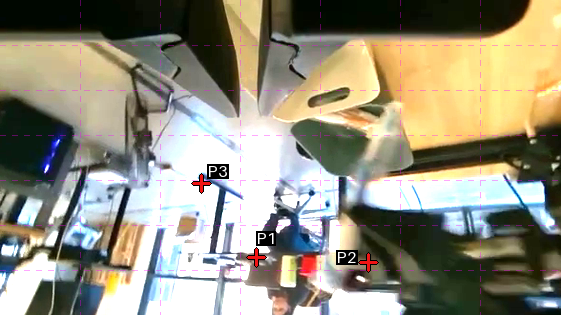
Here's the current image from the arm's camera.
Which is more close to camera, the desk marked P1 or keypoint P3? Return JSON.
{"result": "desk marked P1"}
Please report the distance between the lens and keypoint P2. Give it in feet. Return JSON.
{"result_ft": 0.8}
